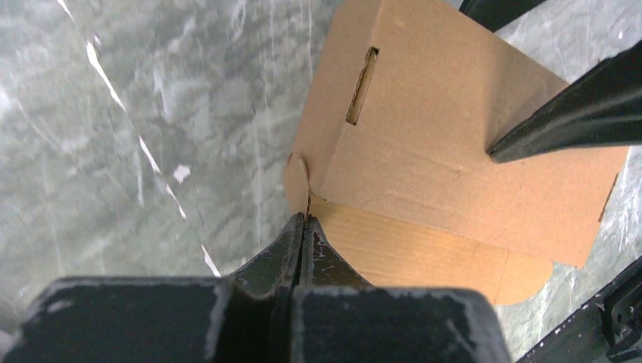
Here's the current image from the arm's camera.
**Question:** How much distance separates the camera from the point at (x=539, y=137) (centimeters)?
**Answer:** 13.0 cm

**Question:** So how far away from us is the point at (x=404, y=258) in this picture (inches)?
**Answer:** 7.1 in

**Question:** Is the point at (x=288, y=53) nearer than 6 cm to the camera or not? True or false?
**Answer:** false

